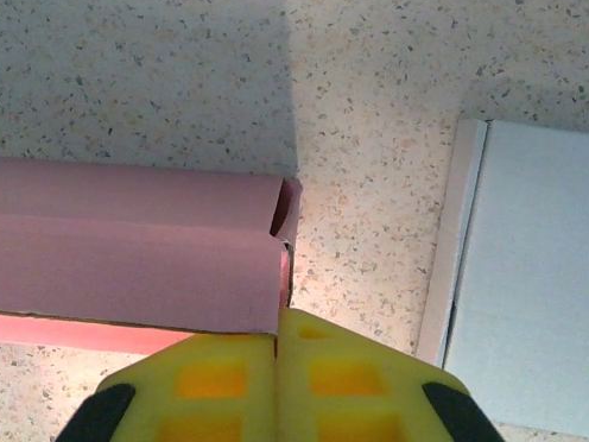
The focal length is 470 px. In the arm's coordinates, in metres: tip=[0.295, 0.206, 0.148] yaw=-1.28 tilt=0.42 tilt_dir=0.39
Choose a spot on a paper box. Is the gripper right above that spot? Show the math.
Paper box: pixel (19, 251)
Spot straight below the gripper: (287, 221)
Error right in the picture ≈ -0.054 m
Error up in the picture ≈ 0.016 m, ignoring height (the point only appears below the landing spot because of the viewpoint)
Picture right, in the arm's axes = (cos(yaw), sin(yaw)) = (cos(-1.28), sin(-1.28)) = (0.287, -0.958)
Picture up, in the arm's axes = (-sin(yaw), cos(yaw)) = (0.958, 0.287)
Move = error right * picture right + error up * picture up = -0.054 * (0.287, -0.958) + 0.016 * (0.958, 0.287) = (0.000, 0.056) m
Target = tip + move = (0.295, 0.206) + (0.000, 0.056) = (0.295, 0.262) m
Length of the move = sqrt(0.000^2 + 0.056^2) = 0.056 m
Lined up (within 0.02 m)? 0.056 >= 0.02, so no
